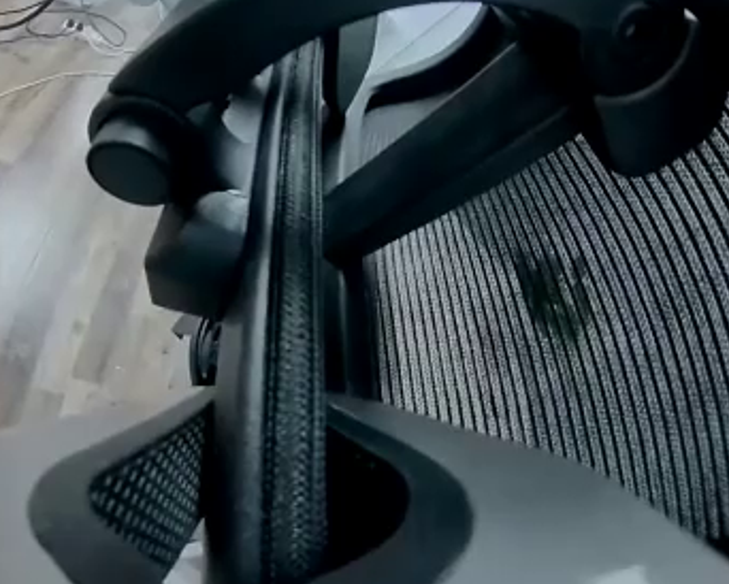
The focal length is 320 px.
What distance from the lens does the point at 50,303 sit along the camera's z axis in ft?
1.859

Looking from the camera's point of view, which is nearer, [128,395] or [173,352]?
[128,395]

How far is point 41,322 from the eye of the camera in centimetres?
54.1

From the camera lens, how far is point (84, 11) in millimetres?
693

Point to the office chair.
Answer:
(297, 278)

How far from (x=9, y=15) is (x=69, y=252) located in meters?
1.040

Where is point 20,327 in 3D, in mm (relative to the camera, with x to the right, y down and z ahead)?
(-796, 128, 493)

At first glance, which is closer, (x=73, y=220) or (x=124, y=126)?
(x=124, y=126)

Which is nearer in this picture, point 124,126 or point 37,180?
point 124,126

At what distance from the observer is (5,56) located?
439 millimetres

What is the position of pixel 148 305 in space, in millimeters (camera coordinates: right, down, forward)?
(-622, 61, 805)

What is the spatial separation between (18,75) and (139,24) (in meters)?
0.741

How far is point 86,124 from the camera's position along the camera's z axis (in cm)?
70.1

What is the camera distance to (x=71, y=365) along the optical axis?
23.22 inches

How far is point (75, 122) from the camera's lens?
670 mm

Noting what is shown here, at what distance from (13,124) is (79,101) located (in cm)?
26.5

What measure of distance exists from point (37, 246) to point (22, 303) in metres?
0.166

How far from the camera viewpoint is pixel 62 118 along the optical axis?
63.2 cm
